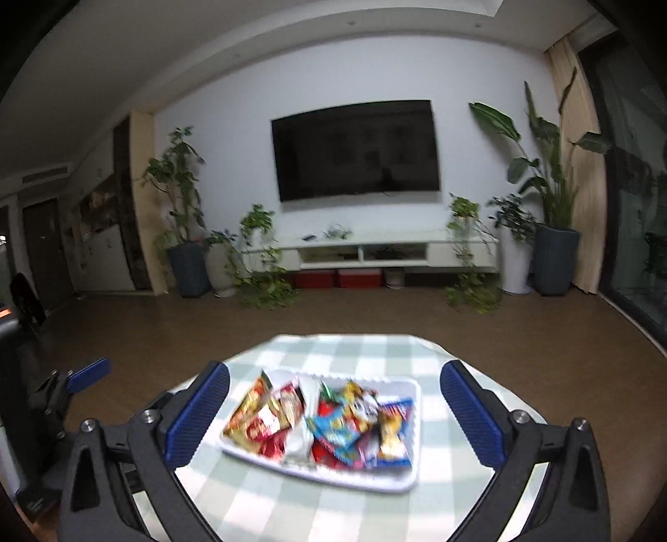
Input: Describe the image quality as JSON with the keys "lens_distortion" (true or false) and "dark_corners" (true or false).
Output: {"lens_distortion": true, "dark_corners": true}
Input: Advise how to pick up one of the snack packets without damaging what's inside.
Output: Pinch it gently by an edge.
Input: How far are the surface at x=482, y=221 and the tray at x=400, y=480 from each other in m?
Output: 2.02 meters.
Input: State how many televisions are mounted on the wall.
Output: One
